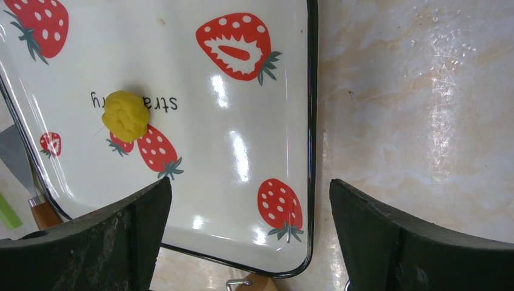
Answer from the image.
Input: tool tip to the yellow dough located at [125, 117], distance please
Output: 13.7 cm
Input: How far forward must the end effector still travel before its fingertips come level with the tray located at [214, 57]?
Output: 9.9 cm
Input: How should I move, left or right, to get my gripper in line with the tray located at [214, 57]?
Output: Left
